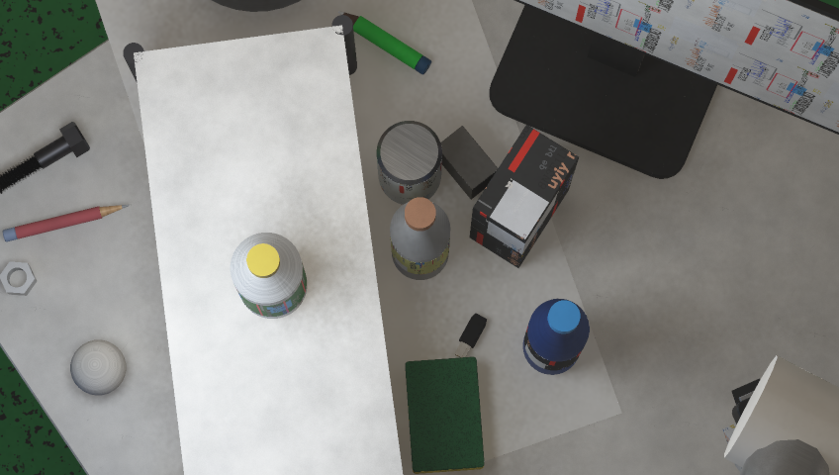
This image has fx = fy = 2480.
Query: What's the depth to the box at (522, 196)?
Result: Somewhere near 2.41 meters.
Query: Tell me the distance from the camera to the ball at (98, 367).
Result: 2.51 meters from the camera.
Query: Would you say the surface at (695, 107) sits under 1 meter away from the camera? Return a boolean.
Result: False
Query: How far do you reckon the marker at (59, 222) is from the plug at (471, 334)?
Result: Roughly 0.44 meters in a straight line.
